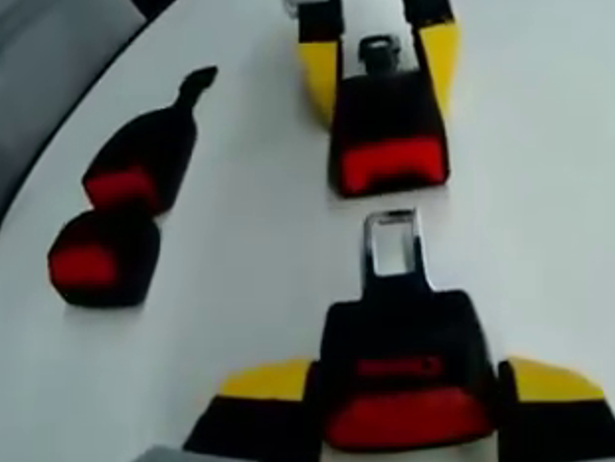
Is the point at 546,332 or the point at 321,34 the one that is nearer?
the point at 546,332

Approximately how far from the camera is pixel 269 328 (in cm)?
15.7

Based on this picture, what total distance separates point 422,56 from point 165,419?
0.20 m

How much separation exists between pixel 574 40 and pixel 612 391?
0.842ft

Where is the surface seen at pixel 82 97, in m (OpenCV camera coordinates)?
(-0.252, -0.131, 0.389)

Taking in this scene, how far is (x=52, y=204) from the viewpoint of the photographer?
25.3cm

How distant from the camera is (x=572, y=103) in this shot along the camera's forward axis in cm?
19.4

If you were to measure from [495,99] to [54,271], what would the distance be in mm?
247

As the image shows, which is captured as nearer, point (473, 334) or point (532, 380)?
point (532, 380)

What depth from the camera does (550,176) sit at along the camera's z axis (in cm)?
16.6

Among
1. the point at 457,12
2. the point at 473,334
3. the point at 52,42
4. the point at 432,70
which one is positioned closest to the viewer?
the point at 473,334

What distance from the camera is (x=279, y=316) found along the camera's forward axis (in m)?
0.16

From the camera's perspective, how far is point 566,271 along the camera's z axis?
0.14 meters

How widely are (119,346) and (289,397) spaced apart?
0.11 metres

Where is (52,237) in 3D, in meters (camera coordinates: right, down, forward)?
(-0.164, 0.010, 0.229)

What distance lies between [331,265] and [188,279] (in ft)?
0.21

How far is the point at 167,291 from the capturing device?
0.18m

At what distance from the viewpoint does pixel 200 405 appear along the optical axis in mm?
143

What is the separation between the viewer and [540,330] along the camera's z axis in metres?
0.13

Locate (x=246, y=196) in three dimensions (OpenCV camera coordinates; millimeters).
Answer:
(-31, -17, 207)

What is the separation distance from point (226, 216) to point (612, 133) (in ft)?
0.67

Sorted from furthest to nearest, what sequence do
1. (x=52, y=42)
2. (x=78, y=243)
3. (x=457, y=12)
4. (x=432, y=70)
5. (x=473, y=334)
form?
(x=52, y=42) > (x=457, y=12) > (x=432, y=70) > (x=78, y=243) > (x=473, y=334)
